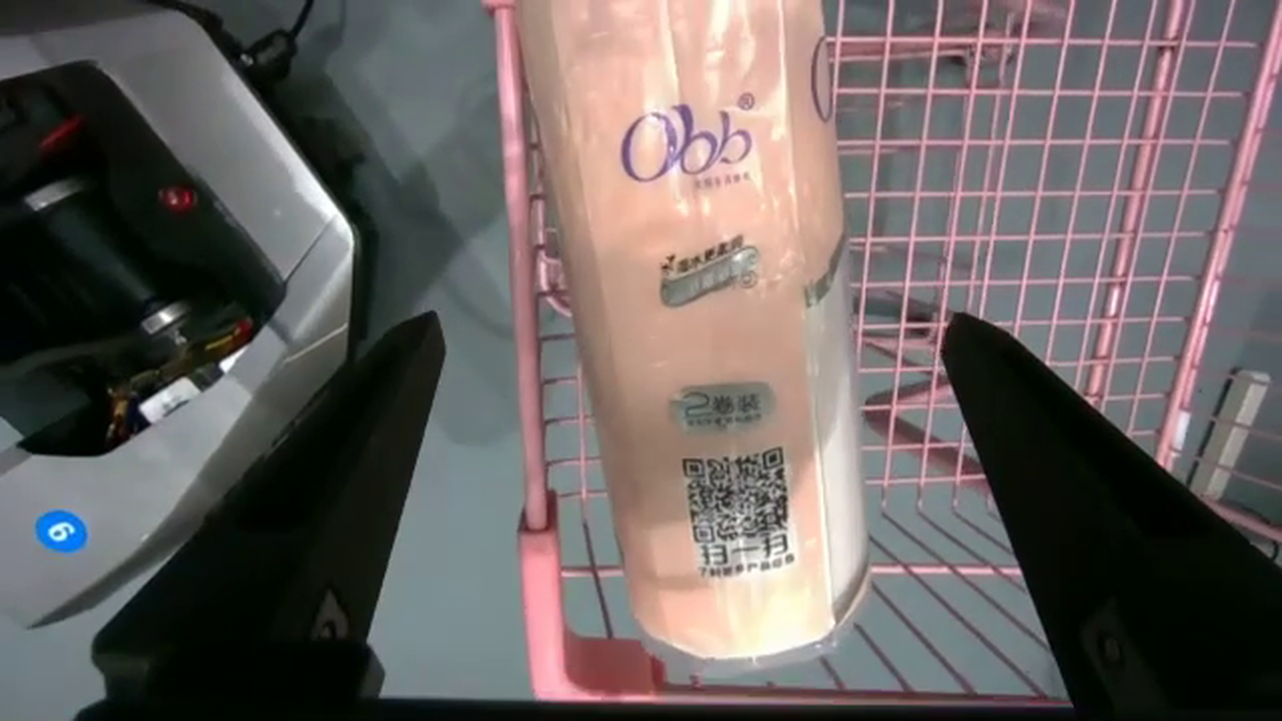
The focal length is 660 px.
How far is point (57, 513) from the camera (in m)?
0.66
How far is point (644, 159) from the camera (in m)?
0.15
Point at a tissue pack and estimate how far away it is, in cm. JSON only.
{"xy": [706, 301], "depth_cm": 16.0}
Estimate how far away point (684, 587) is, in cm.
18.2
